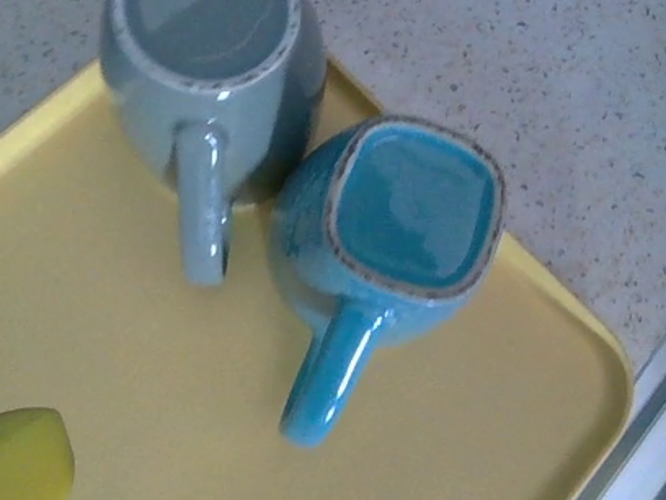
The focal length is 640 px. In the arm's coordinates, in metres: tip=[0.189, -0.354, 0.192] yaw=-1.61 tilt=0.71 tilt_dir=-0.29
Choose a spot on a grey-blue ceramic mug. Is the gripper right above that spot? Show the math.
Grey-blue ceramic mug: at (213, 56)
Spot straight below the gripper: (311, 397)
Offset right in the picture ≈ -0.034 m
Offset up in the picture ≈ 0.094 m
Picture right, in the arm's axes = (cos(yaw), sin(yaw)) = (cos(-1.61), sin(-1.61)) = (-0.039, -0.999)
Picture up, in the arm's axes = (-sin(yaw), cos(yaw)) = (0.999, -0.039)
Move = offset right * picture right + offset up * picture up = -0.034 * (-0.039, -0.999) + 0.094 * (0.999, -0.039) = (0.095, 0.030) m
Goal = tip + move = (0.189, -0.354) + (0.095, 0.030) = (0.284, -0.324) m
Length of the move = sqrt(0.095^2 + 0.030^2) = 0.100 m
Lined up (within 0.02 m)? 0.100 >= 0.02, so no
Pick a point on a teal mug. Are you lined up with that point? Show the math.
Teal mug: at (390, 216)
Spot straight below the gripper: (311, 397)
Offset right in the picture ≈ 0.017 m
Offset up in the picture ≈ 0.050 m
Picture right, in the arm's axes = (cos(yaw), sin(yaw)) = (cos(-1.61), sin(-1.61)) = (-0.039, -0.999)
Picture up, in the arm's axes = (-sin(yaw), cos(yaw)) = (0.999, -0.039)
Move = offset right * picture right + offset up * picture up = 0.017 * (-0.039, -0.999) + 0.050 * (0.999, -0.039) = (0.049, -0.019) m
Goal = tip + move = (0.189, -0.354) + (0.049, -0.019) = (0.238, -0.373) m
Length of the move = sqrt(0.049^2 + (-0.019)^2) = 0.053 m
Lined up (within 0.02 m)? 0.053 >= 0.02, so no
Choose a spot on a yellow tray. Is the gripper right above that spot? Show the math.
Yellow tray: at (26, 288)
Spot straight below the gripper: (311, 397)
Offset right in the picture ≈ -0.108 m
Offset up in the picture ≈ 0.037 m
Picture right, in the arm's axes = (cos(yaw), sin(yaw)) = (cos(-1.61), sin(-1.61)) = (-0.039, -0.999)
Picture up, in the arm's axes = (-sin(yaw), cos(yaw)) = (0.999, -0.039)
Move = offset right * picture right + offset up * picture up = -0.108 * (-0.039, -0.999) + 0.037 * (0.999, -0.039) = (0.041, 0.106) m
Goal = tip + move = (0.189, -0.354) + (0.041, 0.106) = (0.230, -0.248) m
Length of the move = sqrt(0.041^2 + 0.106^2) = 0.114 m
Lined up (within 0.02 m)? 0.114 >= 0.02, so no
